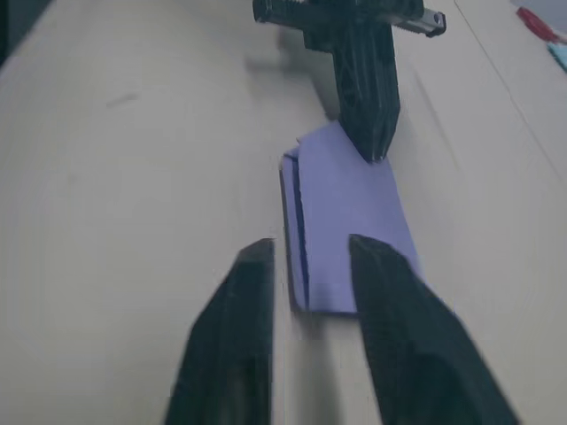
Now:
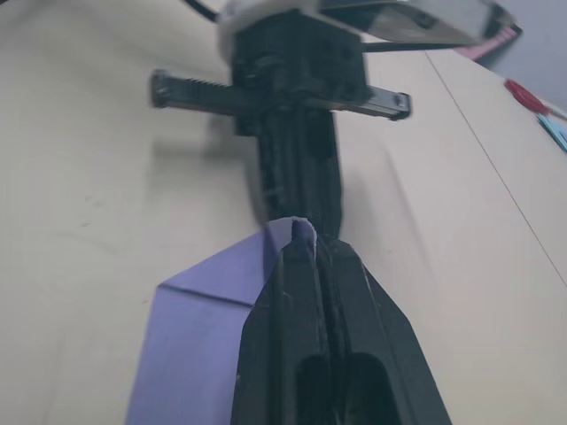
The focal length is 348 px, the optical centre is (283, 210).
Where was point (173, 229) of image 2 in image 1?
[274, 122]
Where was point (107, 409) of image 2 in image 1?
[264, 226]
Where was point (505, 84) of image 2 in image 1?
[517, 12]
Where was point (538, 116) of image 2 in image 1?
[548, 44]
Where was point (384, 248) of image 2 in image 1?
[421, 145]
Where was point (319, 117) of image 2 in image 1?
[382, 30]
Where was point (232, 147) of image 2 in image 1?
[300, 64]
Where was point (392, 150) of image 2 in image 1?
[421, 70]
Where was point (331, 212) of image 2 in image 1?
[391, 107]
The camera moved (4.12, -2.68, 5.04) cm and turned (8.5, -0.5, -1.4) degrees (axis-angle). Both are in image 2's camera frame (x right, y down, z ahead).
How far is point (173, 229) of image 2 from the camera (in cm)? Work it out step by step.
Match in image 1: (274, 122)
Lens distortion: small
Corrected for the turn = (274, 122) rotated by (-8.5, 0.5, 1.4) degrees = (279, 175)
Shift in x = 279 - 173 = 106 px
Pixels from centre = 279 - 283 = -4 px
Depth = (focal length * move right - pixels from centre * move ahead) / shift = (348 * 4.12 - (-4) * 5.04) / 106 = (1433.76 - (-20.16)) / 106 = 1453.92 / 106 = 13.7 cm
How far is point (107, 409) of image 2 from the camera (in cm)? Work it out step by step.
Match in image 1: (264, 226)
Lens distortion: small
Corrected for the turn = (264, 226) rotated by (-8.5, 0.5, 1.4) degrees = (266, 278)
Shift in x = 266 - 107 = 159 px
Pixels from centre = 266 - 283 = -17 px
Depth = (focal length * move right - pixels from centre * move ahead) / shift = (348 * 4.12 - (-17) * 5.04) / 159 = (1433.76 - (-85.68)) / 159 = 1519.44 / 159 = 9.6 cm
